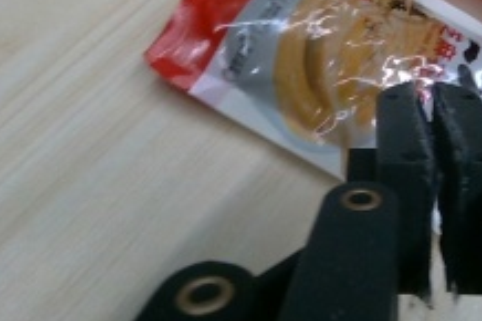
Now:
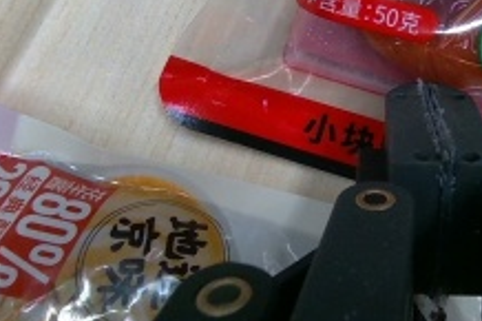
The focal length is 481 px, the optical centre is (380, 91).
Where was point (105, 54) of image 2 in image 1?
out of view
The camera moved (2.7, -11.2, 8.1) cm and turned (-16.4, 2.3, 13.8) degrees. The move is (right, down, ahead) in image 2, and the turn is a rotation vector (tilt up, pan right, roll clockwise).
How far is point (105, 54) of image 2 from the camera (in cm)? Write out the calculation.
In image 1: out of view, so can't triangulate
Depth ~ 10.9 cm
